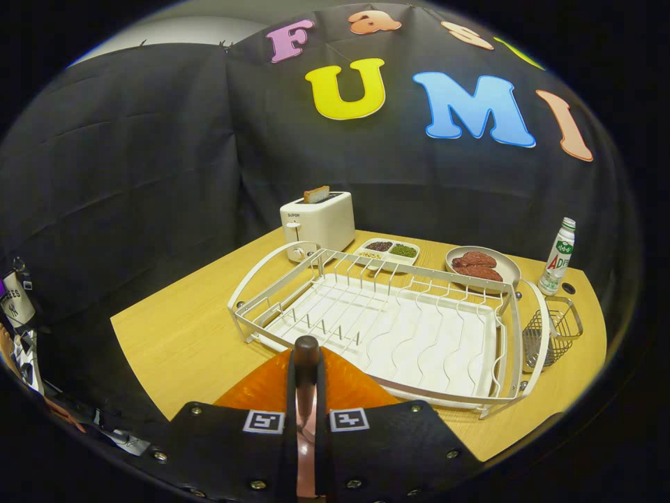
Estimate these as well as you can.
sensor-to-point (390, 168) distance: 27 inches
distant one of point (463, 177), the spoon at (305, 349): Point (463, 177)
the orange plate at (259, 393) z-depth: 3 inches
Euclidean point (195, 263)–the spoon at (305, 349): 39 inches
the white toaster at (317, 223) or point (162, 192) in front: The white toaster at (317, 223)
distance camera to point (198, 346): 12 inches
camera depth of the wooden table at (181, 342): 12 inches
